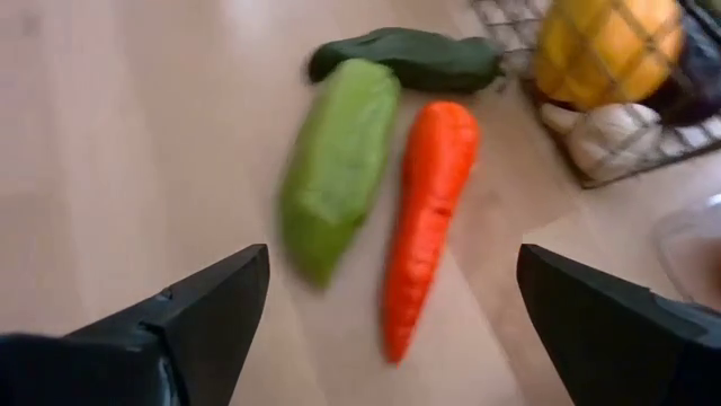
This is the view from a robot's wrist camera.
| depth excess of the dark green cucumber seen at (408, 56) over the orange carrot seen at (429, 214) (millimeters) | 36 |
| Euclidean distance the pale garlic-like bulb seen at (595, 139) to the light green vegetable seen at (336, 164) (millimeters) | 172 |
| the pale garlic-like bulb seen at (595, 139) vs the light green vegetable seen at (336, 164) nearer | light green vegetable |
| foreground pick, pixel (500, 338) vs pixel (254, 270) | pixel (254, 270) |
